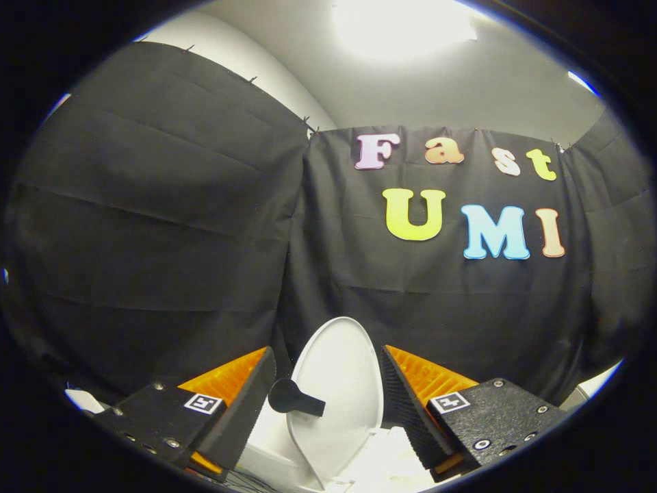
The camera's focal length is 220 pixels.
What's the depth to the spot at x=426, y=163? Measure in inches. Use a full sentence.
Looking through the camera, the spot at x=426, y=163 is about 44.9 inches away.
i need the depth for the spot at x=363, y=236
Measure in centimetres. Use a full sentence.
The spot at x=363, y=236 appears at a camera distance of 113.7 centimetres.
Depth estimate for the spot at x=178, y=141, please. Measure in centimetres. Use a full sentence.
The camera sees the spot at x=178, y=141 at a depth of 68.9 centimetres.
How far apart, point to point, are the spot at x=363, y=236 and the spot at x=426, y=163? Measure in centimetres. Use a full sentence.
The distance separating the spot at x=363, y=236 and the spot at x=426, y=163 is roughly 63.4 centimetres.
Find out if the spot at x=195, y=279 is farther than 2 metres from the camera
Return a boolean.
false
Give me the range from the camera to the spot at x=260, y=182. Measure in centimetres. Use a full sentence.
The spot at x=260, y=182 sits 109.5 centimetres from the camera.
